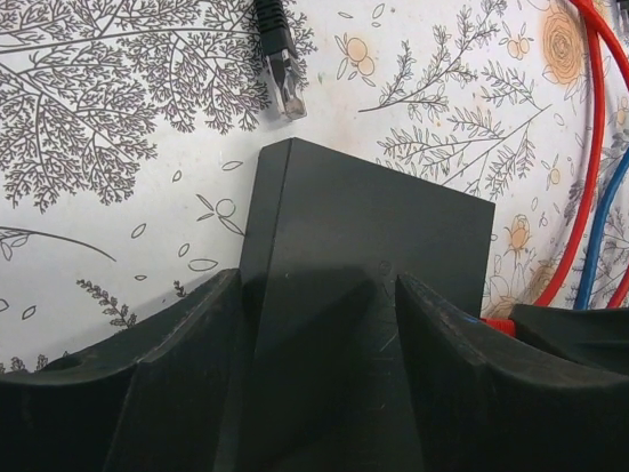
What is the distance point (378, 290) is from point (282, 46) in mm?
90

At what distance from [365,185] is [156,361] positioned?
0.321 feet

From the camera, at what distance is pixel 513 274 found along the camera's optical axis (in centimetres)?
23.9

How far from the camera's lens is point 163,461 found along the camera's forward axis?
0.079 m

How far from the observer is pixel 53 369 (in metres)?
0.073

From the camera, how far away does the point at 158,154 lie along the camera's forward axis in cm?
14.4

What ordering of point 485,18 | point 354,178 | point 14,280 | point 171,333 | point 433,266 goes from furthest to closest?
point 485,18 > point 433,266 > point 354,178 > point 14,280 > point 171,333

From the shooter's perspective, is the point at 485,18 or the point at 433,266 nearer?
the point at 433,266

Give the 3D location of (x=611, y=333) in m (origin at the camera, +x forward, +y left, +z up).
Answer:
(0.190, -0.128, -0.042)

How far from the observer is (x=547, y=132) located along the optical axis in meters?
0.251

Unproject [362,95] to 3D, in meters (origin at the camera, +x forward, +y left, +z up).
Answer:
(0.184, -0.020, 0.058)

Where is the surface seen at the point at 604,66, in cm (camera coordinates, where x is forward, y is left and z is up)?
(28.2, -18.8, 10.9)

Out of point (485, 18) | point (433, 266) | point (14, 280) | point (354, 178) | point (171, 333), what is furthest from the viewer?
point (485, 18)

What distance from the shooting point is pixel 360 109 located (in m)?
0.184

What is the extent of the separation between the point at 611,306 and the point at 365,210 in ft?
0.733

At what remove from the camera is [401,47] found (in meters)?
0.194

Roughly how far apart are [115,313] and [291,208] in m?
0.063

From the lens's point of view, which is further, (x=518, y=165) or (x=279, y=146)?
(x=518, y=165)

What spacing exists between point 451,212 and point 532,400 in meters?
0.129

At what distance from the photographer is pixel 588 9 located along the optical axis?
0.834ft

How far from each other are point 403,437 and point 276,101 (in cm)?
13.1

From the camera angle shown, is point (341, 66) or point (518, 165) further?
point (518, 165)

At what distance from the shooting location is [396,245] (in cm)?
16.2
